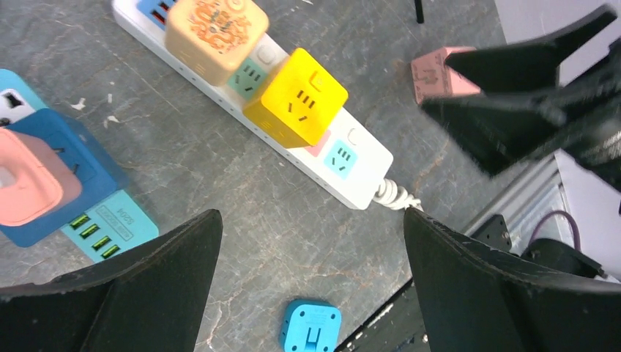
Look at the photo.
Input: Assuming identical actual sizes, which would cover fewer pixels: the yellow plug at (294,105) or the beige cube plug at (439,82)?
Options: the beige cube plug | the yellow plug
Output: the beige cube plug
Input: Were both items moved onto the same ray from the camera without changing their distances, which would be the occluded one, the beige cube plug at (439,82) or the yellow plug at (294,105)?
Options: the yellow plug | the beige cube plug
Output: the beige cube plug
Input: To widen the gap between the yellow plug at (294,105) and the beige cube plug at (439,82) by nudging only the beige cube plug at (439,82), which side of the beige cube plug at (439,82) do you touch, left or right, in the camera's view?
Options: right | left
Output: left
Input: Which half of the photo would you search to find the beige cube plug at (439,82), right or left?
Options: left | right
Output: right
